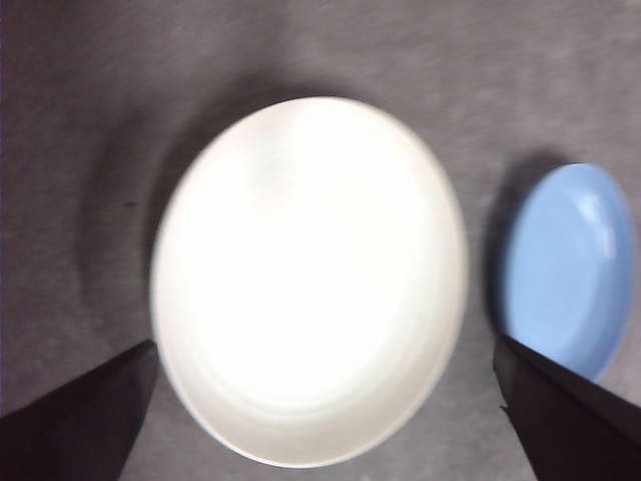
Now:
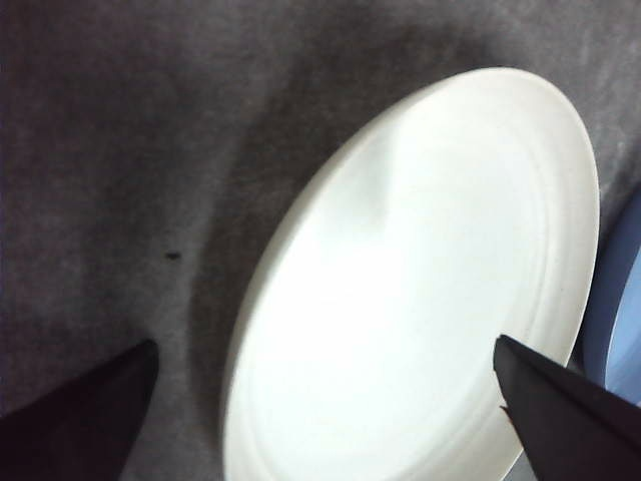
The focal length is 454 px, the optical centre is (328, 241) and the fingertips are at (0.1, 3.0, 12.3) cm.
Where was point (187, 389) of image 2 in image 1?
[143, 292]
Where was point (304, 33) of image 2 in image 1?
[207, 88]
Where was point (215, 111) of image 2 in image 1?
[151, 125]
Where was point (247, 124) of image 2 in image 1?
[174, 134]
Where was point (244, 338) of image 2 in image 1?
[162, 235]
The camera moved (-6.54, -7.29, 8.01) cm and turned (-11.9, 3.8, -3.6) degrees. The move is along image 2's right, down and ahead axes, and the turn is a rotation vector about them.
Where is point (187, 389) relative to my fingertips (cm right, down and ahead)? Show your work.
Same point in image 1: (143, 292)
Lens distortion: small
Corrected for the turn = (143, 292) rotated by (11.9, -3.8, 3.6) degrees = (107, 184)
Disparity in y = 184 - 389 = -205 px
Pixels from centre = 184 - 241 = -57 px
Depth = (focal length * move down - pixels from centre * move ahead) / disparity = (454 * (-7.29) - (-57) * 8.01) / (-205) = (-3309.66 - (-456.57)) / (-205) = -2853.09 / (-205) = 13.9 cm
Right of the camera = (x - centre x) * depth / focal length = (187 - 328) * 13.9 / 454 = -4.3 cm
Down from the camera = (y - centre y) * depth / focal length = (389 - 241) * 13.9 / 454 = 4.5 cm
From the fingertips = (right, down, depth) - fingertips = (-4.3, 4.5, 13.9) - (0.1, 3.0, 12.3) = (-4.4, 1.5, 1.6) cm
Between the fingers? no
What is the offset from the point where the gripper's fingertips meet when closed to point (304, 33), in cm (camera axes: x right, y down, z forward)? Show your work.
Same point in image 1: (207, 88)
Lens distortion: small
Corrected for the turn = (207, 88) rotated by (11.9, -3.8, 3.6) degrees = (174, -41)
Disparity in x = 174 - 304 = -130 px
Pixels from centre = 174 - 328 = -154 px
Depth = (focal length * move right - pixels from centre * move ahead) / disparity = (454 * (-6.54) - (-154) * 8.01) / (-130) = (-2969.16 - (-1233.54)) / (-130) = -1735.62 / (-130) = 13.4 cm
Right of the camera = (x - centre x) * depth / focal length = (304 - 328) * 13.4 / 454 = -0.7 cm
Down from the camera = (y - centre y) * depth / focal length = (33 - 241) * 13.4 / 454 = -6.1 cm
From the fingertips = (right, down, depth) - fingertips = (-0.7, -6.1, 13.4) - (0.1, 3.0, 12.3) = (-0.8, -9.1, 1.1) cm
Between the fingers? no
